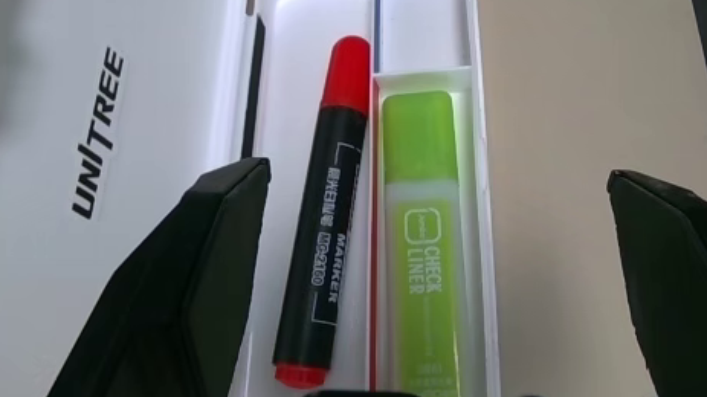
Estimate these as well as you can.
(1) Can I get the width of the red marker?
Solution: Looks like 0.7 inches.
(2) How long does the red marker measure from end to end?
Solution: I'd say 4.9 inches.
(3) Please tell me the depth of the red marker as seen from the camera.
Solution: 7.9 inches.
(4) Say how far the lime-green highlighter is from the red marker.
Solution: About 1.4 inches, straight-line.
